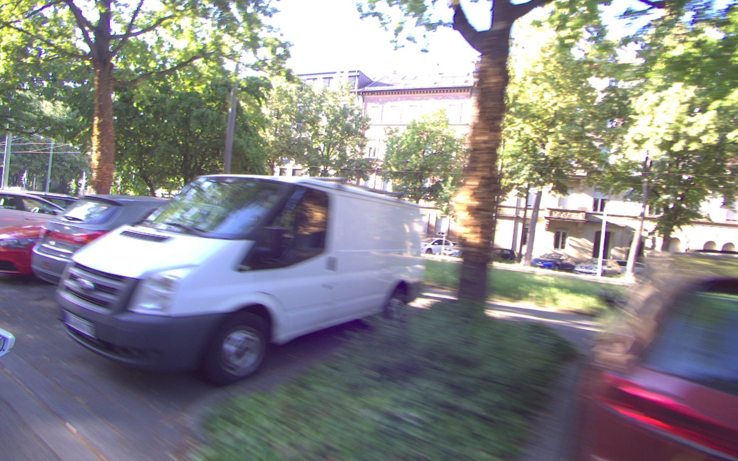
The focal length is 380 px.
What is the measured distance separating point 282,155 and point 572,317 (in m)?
27.5

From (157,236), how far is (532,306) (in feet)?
25.7

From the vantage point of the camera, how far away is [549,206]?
120 feet

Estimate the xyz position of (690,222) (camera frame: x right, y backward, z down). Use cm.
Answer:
(2254, -2672, -127)

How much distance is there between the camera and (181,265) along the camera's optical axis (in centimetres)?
304

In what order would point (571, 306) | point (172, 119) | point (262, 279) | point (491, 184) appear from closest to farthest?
point (262, 279) < point (491, 184) < point (571, 306) < point (172, 119)

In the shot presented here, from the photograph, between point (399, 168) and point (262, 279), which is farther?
point (399, 168)

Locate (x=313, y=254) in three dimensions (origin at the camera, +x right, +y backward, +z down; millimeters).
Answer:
(-615, -4116, 138)

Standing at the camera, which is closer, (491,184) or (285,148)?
(491,184)

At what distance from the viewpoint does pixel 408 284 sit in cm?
606

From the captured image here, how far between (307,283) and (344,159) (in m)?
31.7

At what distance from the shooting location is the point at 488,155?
14.7 feet

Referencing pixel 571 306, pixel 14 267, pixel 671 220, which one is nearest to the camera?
pixel 14 267

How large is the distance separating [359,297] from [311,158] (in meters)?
27.4

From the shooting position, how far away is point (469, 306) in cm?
443

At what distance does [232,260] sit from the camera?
129 inches

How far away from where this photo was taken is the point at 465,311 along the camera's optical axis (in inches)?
170

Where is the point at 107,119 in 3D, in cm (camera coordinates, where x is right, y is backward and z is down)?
(-672, -967, -299)

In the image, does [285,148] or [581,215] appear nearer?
[285,148]

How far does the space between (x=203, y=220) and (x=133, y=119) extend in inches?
613

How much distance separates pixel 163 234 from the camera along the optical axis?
340cm

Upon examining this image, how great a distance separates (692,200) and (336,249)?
30.7 meters

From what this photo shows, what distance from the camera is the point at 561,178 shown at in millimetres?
23760
